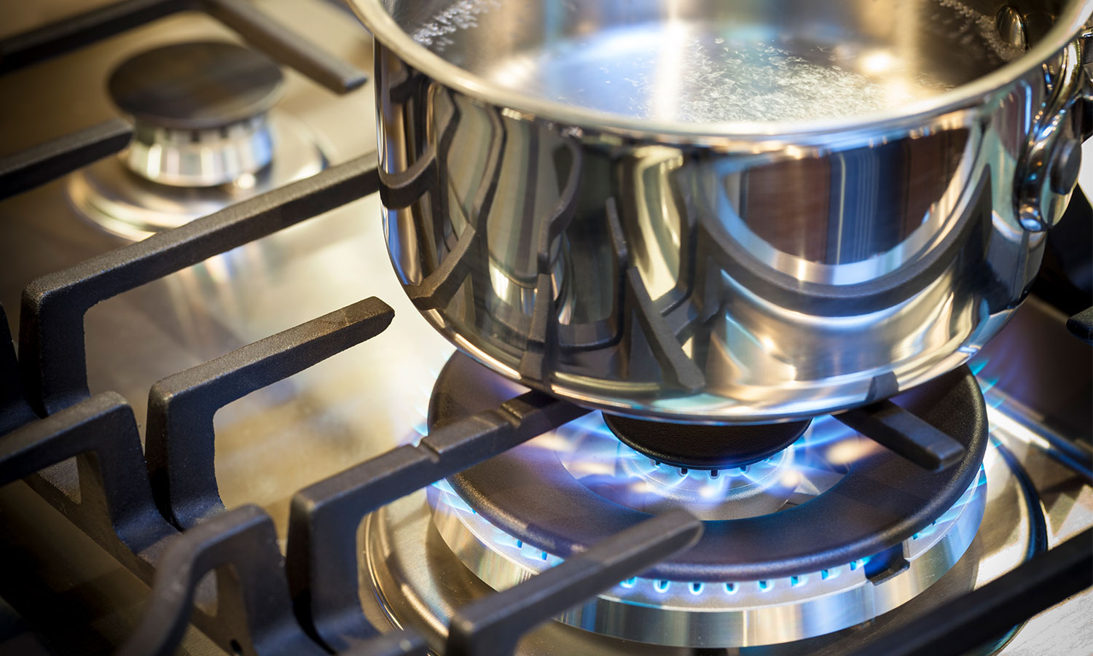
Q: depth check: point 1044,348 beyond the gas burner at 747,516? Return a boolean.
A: True
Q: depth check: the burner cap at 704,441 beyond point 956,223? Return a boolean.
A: True
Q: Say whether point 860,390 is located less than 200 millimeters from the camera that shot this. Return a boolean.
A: False
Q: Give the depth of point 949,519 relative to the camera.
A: 15.5 inches
